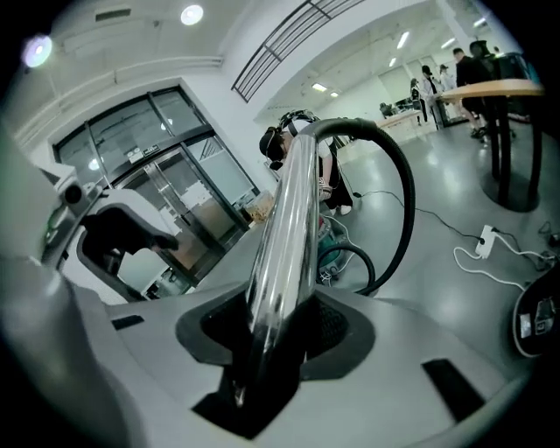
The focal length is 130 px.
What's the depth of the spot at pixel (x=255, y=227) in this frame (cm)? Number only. 304.1
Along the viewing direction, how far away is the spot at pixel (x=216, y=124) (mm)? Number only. 2697
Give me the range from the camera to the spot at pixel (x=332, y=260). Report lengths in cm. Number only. 88.2
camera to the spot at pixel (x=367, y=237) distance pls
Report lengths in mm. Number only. 953
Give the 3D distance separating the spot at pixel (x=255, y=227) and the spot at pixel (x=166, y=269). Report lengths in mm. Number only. 2048
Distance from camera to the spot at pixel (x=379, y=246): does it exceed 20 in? yes
